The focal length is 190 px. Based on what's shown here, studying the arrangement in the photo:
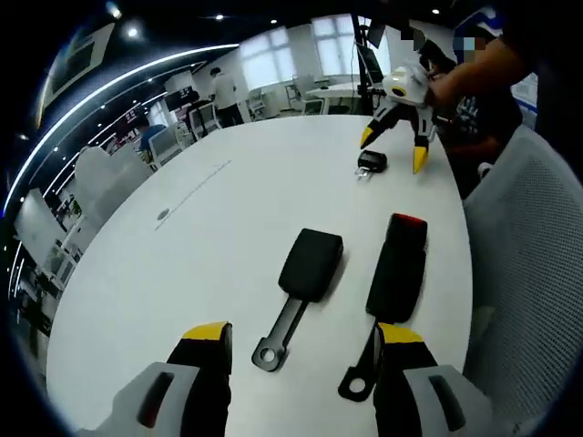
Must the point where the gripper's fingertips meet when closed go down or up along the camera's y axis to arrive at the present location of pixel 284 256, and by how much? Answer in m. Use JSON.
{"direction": "up", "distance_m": 0.029}

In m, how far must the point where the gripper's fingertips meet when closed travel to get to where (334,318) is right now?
0.073

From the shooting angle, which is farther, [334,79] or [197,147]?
[334,79]

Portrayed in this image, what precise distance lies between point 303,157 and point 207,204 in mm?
238

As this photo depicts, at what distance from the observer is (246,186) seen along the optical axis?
0.377m

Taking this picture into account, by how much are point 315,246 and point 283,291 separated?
0.062 metres

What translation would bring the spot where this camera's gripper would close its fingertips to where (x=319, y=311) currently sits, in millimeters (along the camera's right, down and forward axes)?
(15, 22, 69)

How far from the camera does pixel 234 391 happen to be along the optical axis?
0.439ft

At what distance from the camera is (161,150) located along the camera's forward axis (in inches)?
61.10

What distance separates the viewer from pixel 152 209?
16.71 inches

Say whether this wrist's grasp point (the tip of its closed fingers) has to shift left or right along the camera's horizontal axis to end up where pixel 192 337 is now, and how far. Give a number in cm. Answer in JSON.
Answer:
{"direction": "left", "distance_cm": 5.9}

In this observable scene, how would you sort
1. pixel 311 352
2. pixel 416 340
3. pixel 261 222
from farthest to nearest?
pixel 261 222 → pixel 311 352 → pixel 416 340

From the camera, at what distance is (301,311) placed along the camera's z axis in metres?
0.188

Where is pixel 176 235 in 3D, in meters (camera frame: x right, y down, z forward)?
(-0.239, 0.006, 0.315)

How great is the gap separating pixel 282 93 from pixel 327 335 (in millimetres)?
4549

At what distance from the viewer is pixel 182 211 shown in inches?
14.56

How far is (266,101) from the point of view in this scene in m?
3.598

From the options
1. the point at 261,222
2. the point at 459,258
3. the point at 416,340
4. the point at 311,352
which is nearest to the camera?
the point at 416,340

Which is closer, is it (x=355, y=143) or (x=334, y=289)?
(x=334, y=289)

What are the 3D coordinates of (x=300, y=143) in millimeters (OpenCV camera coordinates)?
(-3, -243, 489)

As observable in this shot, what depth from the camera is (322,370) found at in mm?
143

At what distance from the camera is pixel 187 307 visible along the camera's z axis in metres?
0.209

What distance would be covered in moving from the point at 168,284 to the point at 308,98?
2.501 meters

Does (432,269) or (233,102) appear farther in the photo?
(233,102)

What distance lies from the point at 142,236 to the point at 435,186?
2.065 ft

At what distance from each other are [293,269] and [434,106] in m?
0.368

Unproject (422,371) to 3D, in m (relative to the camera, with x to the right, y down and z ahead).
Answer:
(0.049, 0.057, 0.052)
